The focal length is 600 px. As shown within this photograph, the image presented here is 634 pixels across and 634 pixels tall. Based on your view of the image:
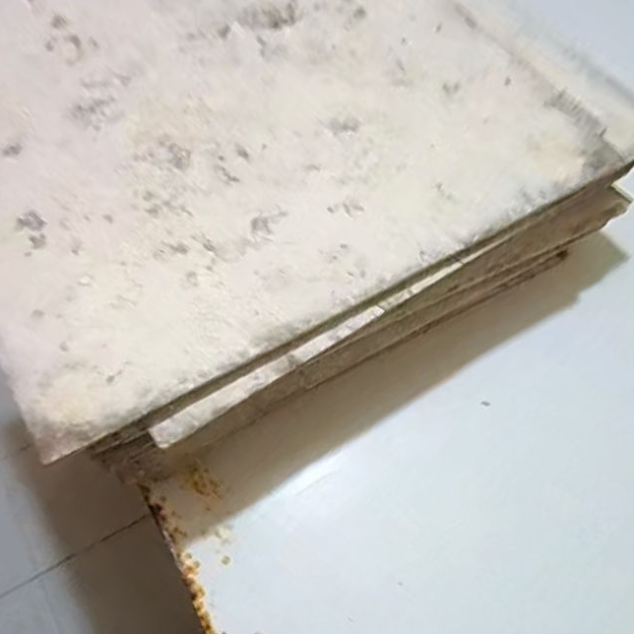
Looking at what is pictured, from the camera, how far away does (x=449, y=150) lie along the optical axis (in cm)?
60.1

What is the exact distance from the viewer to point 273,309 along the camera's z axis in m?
0.504

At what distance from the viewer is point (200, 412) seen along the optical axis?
0.478 m

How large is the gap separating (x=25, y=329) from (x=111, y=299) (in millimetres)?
76

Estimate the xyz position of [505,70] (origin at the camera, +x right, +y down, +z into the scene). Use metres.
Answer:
(0.188, -0.249, 0.662)

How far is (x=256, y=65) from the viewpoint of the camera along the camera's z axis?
2.137 ft

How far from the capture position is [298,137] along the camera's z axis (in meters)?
0.602

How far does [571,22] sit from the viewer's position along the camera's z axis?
83.0 cm

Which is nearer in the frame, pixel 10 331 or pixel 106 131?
pixel 10 331

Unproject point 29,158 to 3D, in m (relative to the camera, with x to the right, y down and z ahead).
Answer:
(-0.287, -0.156, 0.579)

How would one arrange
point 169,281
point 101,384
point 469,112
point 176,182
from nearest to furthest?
point 101,384
point 169,281
point 176,182
point 469,112

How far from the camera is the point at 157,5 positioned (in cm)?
67.9

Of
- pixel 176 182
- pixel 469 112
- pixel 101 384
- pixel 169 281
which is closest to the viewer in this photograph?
pixel 101 384

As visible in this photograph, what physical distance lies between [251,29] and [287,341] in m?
0.382

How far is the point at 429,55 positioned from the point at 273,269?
1.023ft

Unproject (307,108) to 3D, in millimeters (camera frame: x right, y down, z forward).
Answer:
(-13, -205, 617)

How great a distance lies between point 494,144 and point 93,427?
453 millimetres

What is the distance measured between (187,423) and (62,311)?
146mm

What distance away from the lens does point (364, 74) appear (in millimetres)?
646

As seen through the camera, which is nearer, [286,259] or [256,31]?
[286,259]

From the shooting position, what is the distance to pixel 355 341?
23.38 inches

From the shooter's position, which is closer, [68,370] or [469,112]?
[68,370]

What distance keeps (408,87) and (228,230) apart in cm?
25.0
